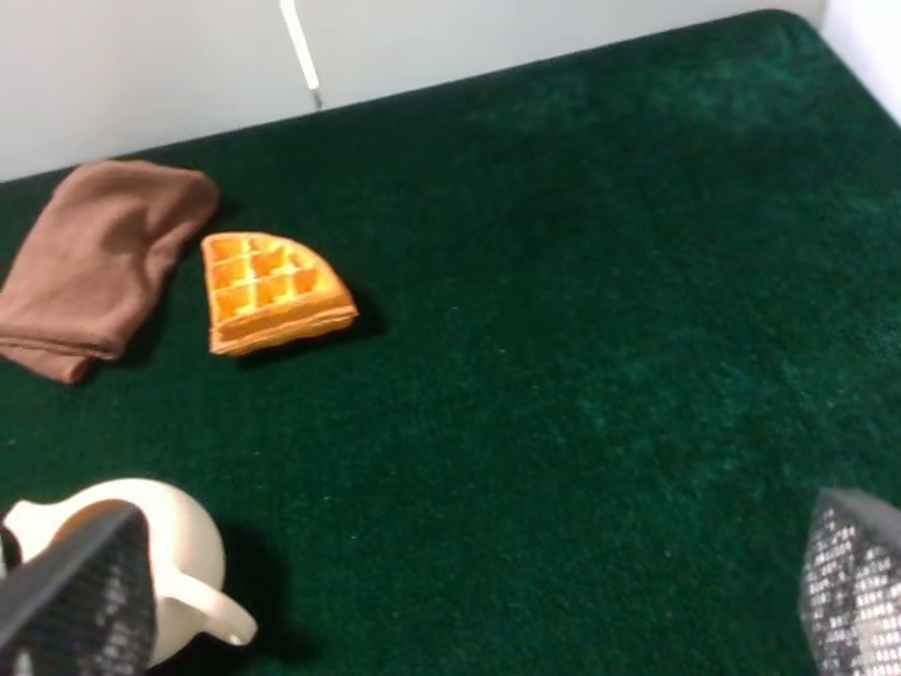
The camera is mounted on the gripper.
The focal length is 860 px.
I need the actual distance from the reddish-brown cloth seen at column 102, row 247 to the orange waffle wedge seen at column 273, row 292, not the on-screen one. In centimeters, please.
12.3 centimetres

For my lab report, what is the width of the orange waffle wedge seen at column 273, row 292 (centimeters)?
8.0 centimetres

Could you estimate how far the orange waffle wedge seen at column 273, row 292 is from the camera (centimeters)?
50.0 centimetres

